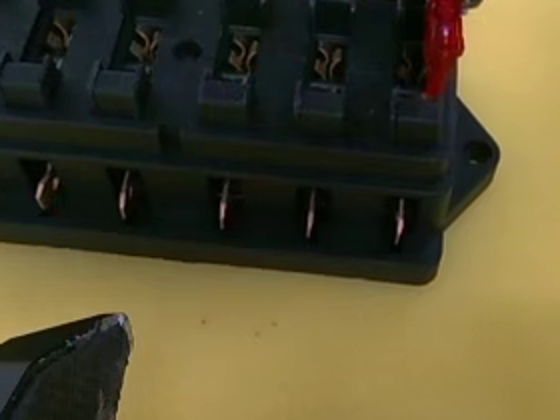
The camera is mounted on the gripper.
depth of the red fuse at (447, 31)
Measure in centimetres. 11.8 centimetres
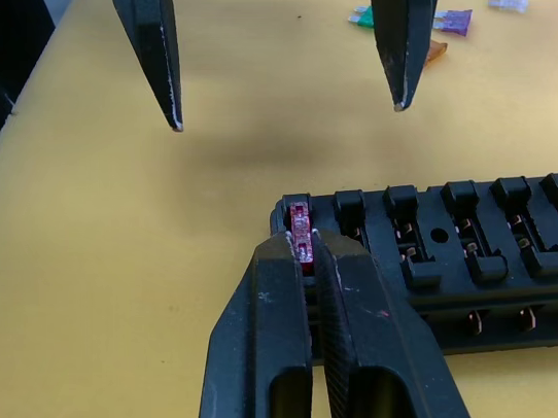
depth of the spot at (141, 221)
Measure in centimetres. 14.3 centimetres
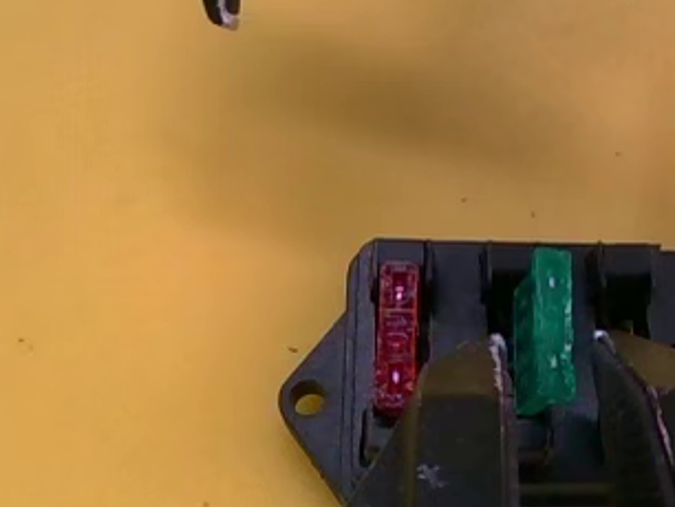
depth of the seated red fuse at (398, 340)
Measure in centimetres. 12.1 centimetres
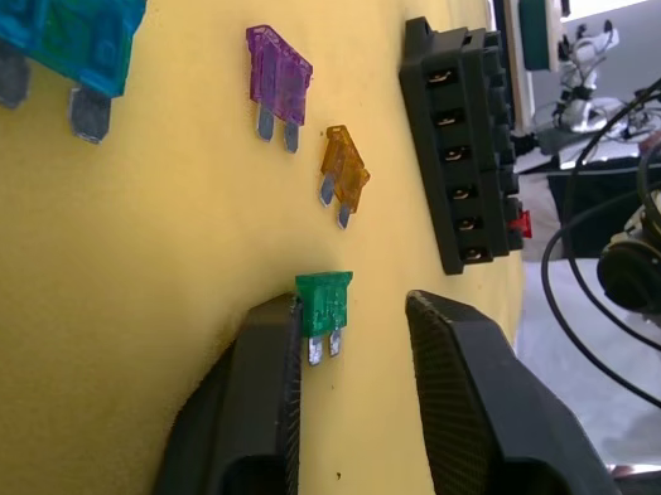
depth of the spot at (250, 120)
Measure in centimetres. 9.7 centimetres
